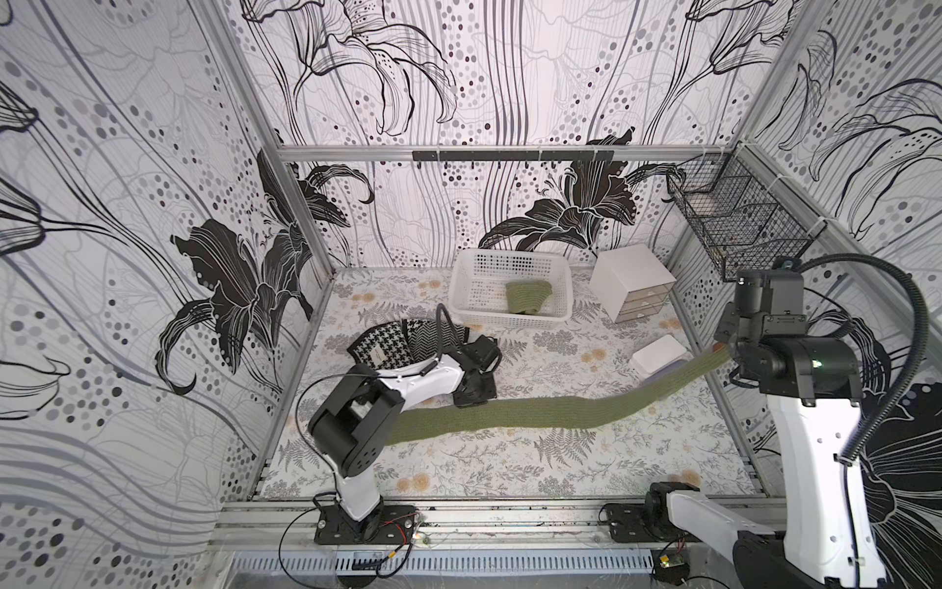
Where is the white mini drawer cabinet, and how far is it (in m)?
(629, 281), 1.010 m
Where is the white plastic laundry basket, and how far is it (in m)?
(488, 287), 1.178 m
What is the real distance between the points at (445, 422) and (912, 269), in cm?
90.8
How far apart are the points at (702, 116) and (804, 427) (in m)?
0.811
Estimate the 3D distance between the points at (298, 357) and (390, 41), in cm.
85.8
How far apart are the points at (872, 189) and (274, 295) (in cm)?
128.9
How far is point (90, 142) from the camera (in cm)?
50.2
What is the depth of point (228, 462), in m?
0.801
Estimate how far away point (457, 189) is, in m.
1.048
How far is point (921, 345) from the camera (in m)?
0.359
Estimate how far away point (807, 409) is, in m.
0.371
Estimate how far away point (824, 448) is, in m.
0.365
